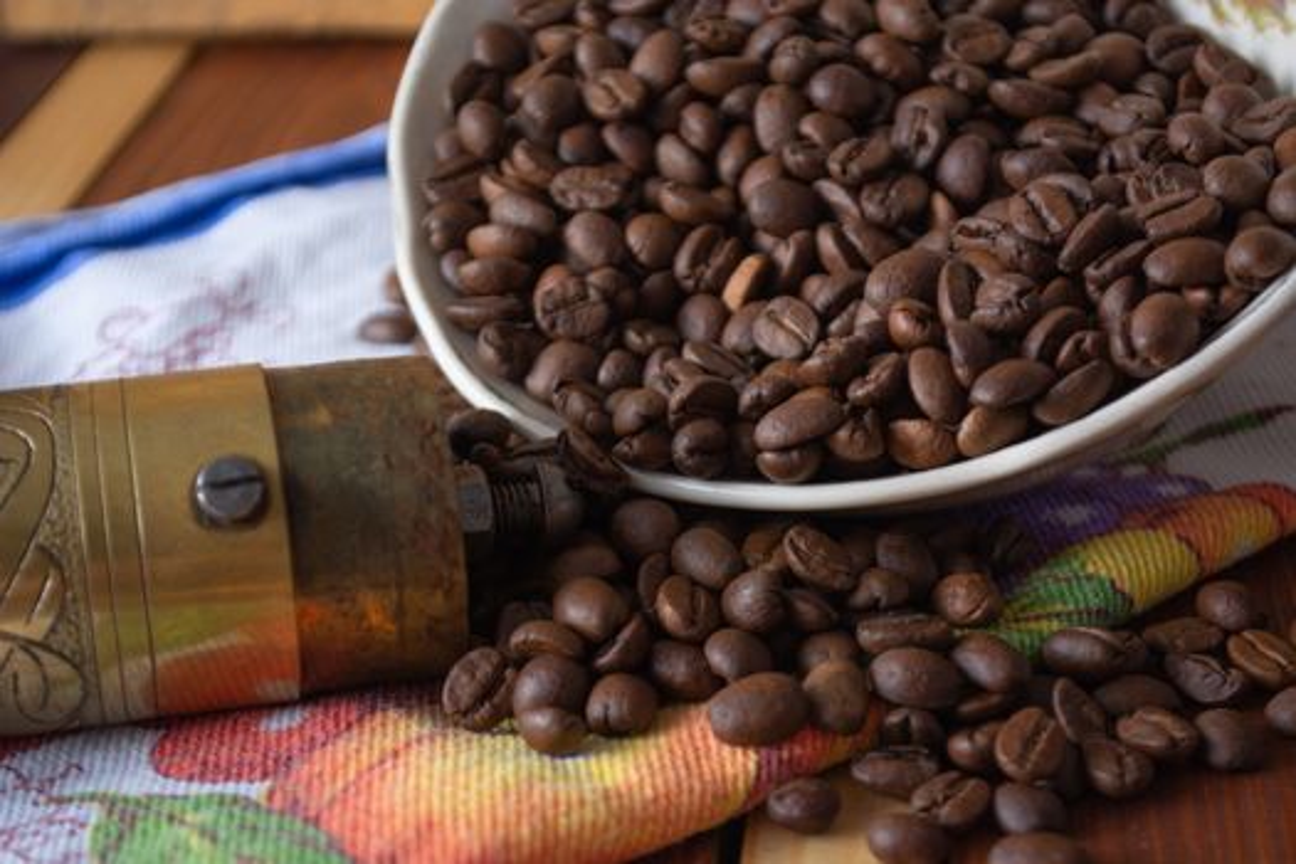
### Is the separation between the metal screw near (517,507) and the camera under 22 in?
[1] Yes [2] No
1

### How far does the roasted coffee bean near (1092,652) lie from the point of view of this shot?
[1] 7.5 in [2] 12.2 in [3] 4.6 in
2

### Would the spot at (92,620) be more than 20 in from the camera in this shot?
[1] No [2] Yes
1

